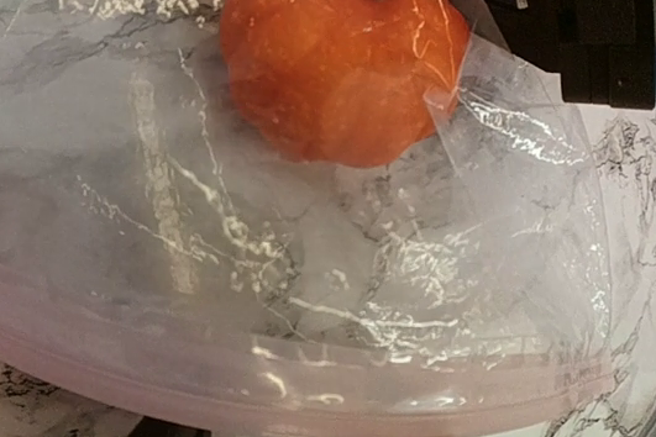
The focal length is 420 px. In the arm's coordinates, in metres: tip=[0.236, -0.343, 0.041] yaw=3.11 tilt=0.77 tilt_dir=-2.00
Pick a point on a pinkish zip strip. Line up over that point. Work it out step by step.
Pinkish zip strip: at (251, 384)
Where the gripper would land: (254, 359)
Error right in the picture ≈ -0.001 m
Error up in the picture ≈ -0.008 m
Picture right, in the arm's axes = (cos(yaw), sin(yaw)) = (cos(3.11), sin(3.11)) = (-1.000, 0.032)
Picture up, in the arm's axes = (-sin(yaw), cos(yaw)) = (-0.032, -1.000)
Move = error right × picture right + error up × picture up = -0.001 × (-1.000, 0.032) + (-0.008) × (-0.032, -1.000) = (0.001, 0.008) m
Target = tip + move = (0.236, -0.343) + (0.001, 0.008) = (0.237, -0.335) m
Length of the move = √(0.001² + 0.008²) = 0.008 m
Lined up before the move (within 0.02 m)? 0.008 < 0.02, so yes
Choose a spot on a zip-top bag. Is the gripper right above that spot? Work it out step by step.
Zip-top bag: at (189, 230)
Where the gripper would land: (254, 359)
Error right in the picture ≈ -0.020 m
Error up in the picture ≈ 0.041 m
Picture right, in the arm's axes = (cos(yaw), sin(yaw)) = (cos(3.11), sin(3.11)) = (-1.000, 0.032)
Picture up, in the arm's axes = (-sin(yaw), cos(yaw)) = (-0.032, -1.000)
Move = error right × picture right + error up × picture up = -0.020 × (-1.000, 0.032) + 0.041 × (-0.032, -1.000) = (0.019, -0.042) m
Target = tip + move = (0.236, -0.343) + (0.019, -0.042) = (0.255, -0.385) m
Length of the move = √(0.019² + (-0.042)²) = 0.046 m
Lined up (within 0.02 m)? 0.046 ≥ 0.02, so no
